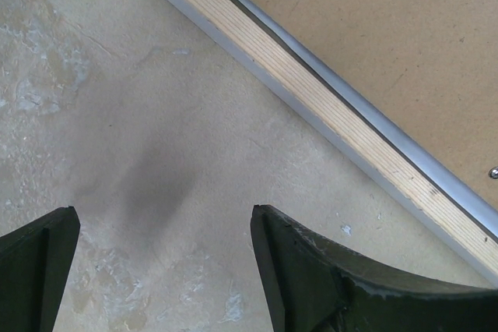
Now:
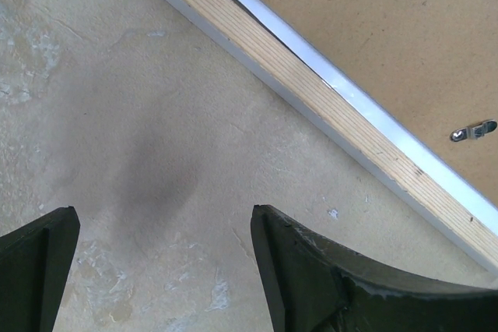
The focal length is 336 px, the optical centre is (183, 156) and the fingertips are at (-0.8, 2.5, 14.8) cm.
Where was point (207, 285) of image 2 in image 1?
[221, 296]
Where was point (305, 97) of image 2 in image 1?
[324, 115]
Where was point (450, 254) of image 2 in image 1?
[463, 273]
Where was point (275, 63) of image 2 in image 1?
[296, 83]
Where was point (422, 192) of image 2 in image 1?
[436, 211]
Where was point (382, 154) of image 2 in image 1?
[398, 173]
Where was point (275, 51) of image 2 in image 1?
[297, 73]
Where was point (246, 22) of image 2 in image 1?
[271, 45]
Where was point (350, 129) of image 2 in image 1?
[367, 148]
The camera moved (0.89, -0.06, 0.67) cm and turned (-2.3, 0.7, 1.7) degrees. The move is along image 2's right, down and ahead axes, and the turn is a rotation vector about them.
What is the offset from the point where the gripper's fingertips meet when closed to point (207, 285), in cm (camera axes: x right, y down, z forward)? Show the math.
Same point in image 1: (221, 296)
Lens distortion: small
With the camera's turn undone = (221, 296) rotated by (2.3, -0.7, -1.7) degrees = (220, 279)
Parallax in x = 220 - 207 = 13 px
Pixels from centre = 220 - 183 = 37 px
Depth = (focal length × move right - pixels from centre × move ahead) / parallax = (336 × 0.89 - 37 × 0.67) / 13 = (299.04 - 24.79) / 13 = 274.25 / 13 = 21.1 cm
Right of the camera = (x - centre x) × depth / focal length = (207 - 183) × 21.1 / 336 = 1.5 cm
Down from the camera = (y - centre y) × depth / focal length = (285 - 156) × 21.1 / 336 = 8.1 cm
From the fingertips = (right, down, depth) - fingertips = (1.5, 8.1, 21.1) - (-0.8, 2.5, 14.8) = (2.3, 5.6, 6.3) cm
Between the fingers? no
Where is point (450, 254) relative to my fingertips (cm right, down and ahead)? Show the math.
Same point in image 1: (463, 273)
Lens distortion: small
With the camera's turn undone = (463, 273) rotated by (2.3, -0.7, -1.7) degrees = (456, 249)
Parallax in x = 456 - 450 = 6 px, too small to triangulate
Depth by eye ≈ 22.3 cm
Right of the camera ≈ 18.1 cm
Down from the camera ≈ 6.6 cm
From the fingertips = (right, down, depth) - fingertips = (18.1, 6.6, 22.3) - (-0.8, 2.5, 14.8) = (18.9, 4.1, 7.5) cm
Between the fingers? no
